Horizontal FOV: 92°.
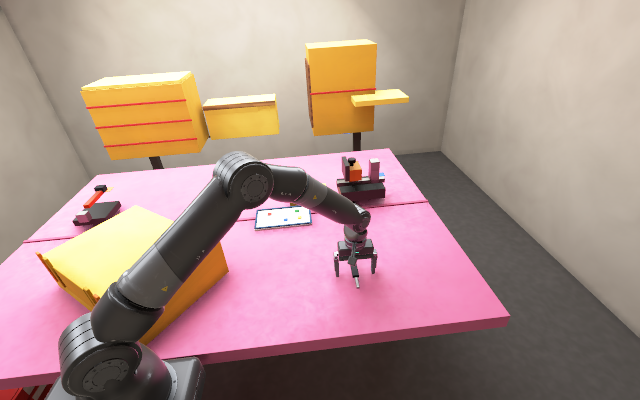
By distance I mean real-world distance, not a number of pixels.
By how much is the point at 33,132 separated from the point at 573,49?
4.057m

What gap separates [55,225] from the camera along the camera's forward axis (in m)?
1.401

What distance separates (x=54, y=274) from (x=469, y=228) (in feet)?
7.996

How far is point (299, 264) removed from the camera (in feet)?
3.642

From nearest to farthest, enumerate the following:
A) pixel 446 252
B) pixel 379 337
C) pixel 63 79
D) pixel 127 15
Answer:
pixel 379 337 → pixel 446 252 → pixel 127 15 → pixel 63 79

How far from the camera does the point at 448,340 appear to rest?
1.634 metres

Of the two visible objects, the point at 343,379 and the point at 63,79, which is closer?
the point at 343,379

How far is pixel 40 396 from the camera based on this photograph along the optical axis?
1.382 meters

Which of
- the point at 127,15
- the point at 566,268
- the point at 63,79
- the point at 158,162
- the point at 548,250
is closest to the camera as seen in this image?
the point at 566,268

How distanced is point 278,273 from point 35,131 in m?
2.981

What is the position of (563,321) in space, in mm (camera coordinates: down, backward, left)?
(660, -1691, -1324)

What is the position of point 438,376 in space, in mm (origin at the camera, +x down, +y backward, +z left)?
(842, -1484, -565)

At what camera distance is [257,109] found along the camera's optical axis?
2.114 m

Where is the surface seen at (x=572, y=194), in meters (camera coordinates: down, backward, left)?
(-0.034, -1.899, -1.542)

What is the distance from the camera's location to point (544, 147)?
2079mm

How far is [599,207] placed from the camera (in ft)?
5.690

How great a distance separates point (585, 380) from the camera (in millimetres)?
1434

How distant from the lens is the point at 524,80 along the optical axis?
7.210 ft

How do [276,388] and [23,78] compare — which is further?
[23,78]

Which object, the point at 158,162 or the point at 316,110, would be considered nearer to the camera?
the point at 316,110

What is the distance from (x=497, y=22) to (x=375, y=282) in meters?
2.471

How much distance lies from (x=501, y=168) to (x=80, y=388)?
2.823m

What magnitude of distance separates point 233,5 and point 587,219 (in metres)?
3.021
